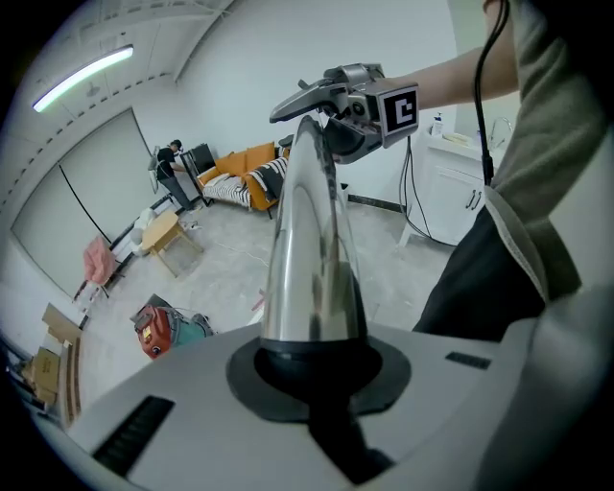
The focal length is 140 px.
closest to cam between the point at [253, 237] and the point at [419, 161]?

point at [419, 161]

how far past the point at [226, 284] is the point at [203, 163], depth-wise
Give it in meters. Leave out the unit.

1.044

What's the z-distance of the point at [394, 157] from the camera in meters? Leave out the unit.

1.038

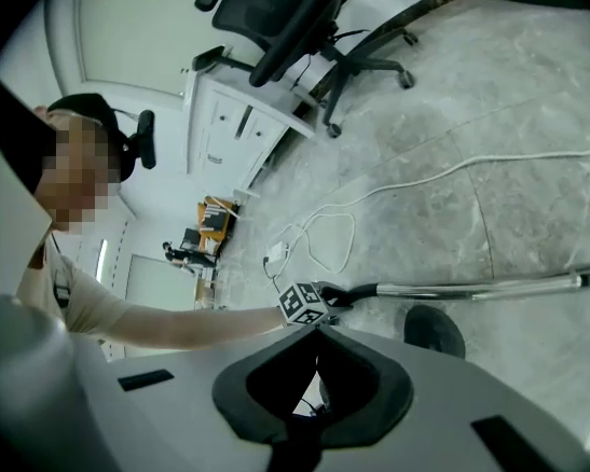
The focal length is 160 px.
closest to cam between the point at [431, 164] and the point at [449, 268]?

point at [449, 268]

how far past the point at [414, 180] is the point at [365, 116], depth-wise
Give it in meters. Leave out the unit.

0.227

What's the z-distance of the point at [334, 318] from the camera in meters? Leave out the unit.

0.450

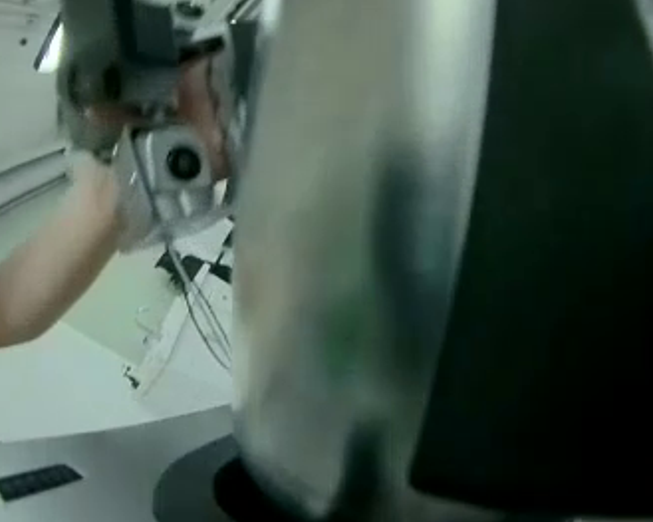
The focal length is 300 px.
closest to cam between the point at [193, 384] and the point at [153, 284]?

point at [193, 384]

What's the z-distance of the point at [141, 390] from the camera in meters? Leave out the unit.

1.869

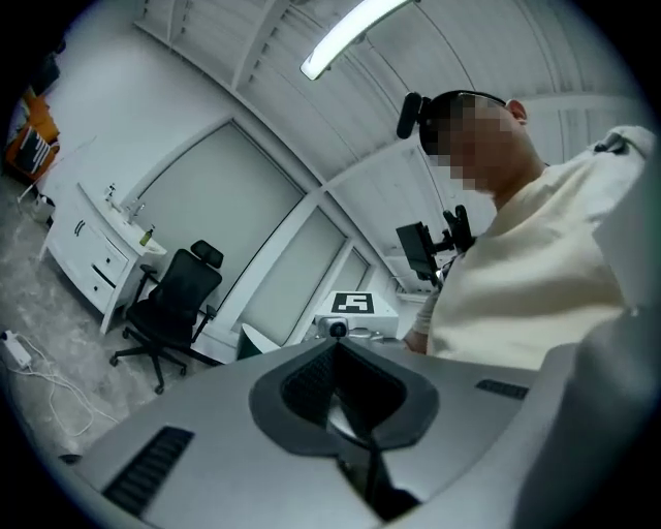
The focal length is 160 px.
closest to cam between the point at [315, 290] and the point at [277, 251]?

point at [277, 251]

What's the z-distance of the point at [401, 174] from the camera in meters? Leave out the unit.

1.672

